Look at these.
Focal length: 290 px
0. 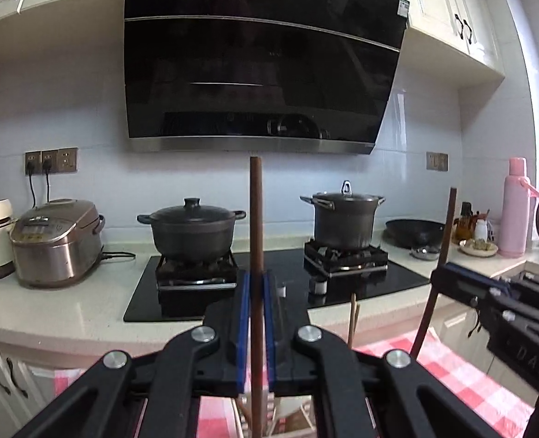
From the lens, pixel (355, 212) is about 79 centimetres away.
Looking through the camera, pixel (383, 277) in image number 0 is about 78 centimetres away.
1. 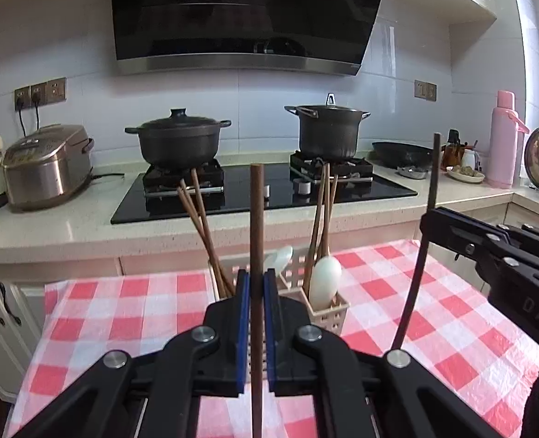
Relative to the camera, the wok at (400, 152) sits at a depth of 105 centimetres.
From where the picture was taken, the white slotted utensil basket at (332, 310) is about 30 centimetres away.
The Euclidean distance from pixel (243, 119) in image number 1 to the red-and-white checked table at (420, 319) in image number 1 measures 92 centimetres.
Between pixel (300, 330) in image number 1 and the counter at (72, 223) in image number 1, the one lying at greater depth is the counter at (72, 223) in image number 1.
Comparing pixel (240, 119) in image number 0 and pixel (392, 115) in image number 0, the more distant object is pixel (392, 115) in image number 0.
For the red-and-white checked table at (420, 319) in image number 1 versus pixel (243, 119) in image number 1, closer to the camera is the red-and-white checked table at (420, 319) in image number 1.
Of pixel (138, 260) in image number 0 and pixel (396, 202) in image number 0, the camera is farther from pixel (396, 202) in image number 0.
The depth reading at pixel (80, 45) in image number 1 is 75 centimetres.
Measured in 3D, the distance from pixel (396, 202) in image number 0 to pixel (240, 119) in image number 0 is 83 centimetres.
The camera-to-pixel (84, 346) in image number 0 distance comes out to 43 centimetres.
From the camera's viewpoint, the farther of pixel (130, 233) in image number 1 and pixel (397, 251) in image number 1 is pixel (397, 251) in image number 1.
